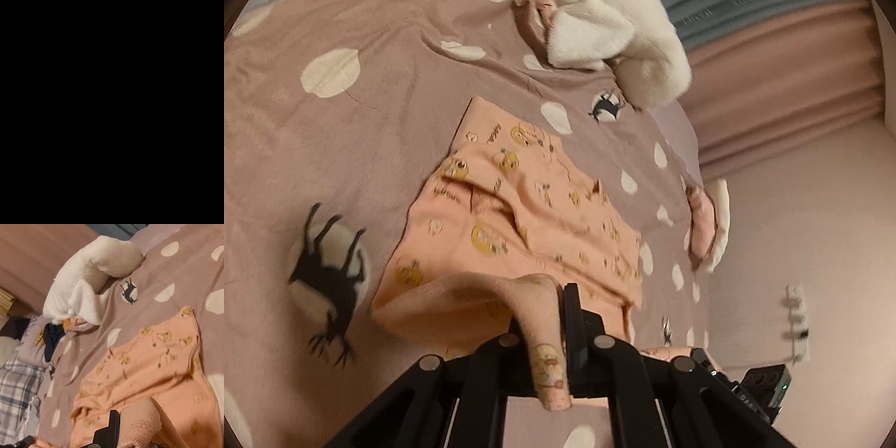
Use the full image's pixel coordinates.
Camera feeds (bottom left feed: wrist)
In this image, which is closer: the surface at (164,238) or the plaid cloth at (16,386)?
surface at (164,238)
In this image, which is closer: the surface at (37,309) or the surface at (46,407)?
surface at (46,407)
In this image, which is closer: the surface at (191,342) or the surface at (35,309)?
surface at (191,342)
In this image, which is closer: the surface at (8,320) or the surface at (214,328)?
surface at (214,328)
I'd like to know the distance between the surface at (191,342) and the plaid cloth at (16,386). Use mm.
912
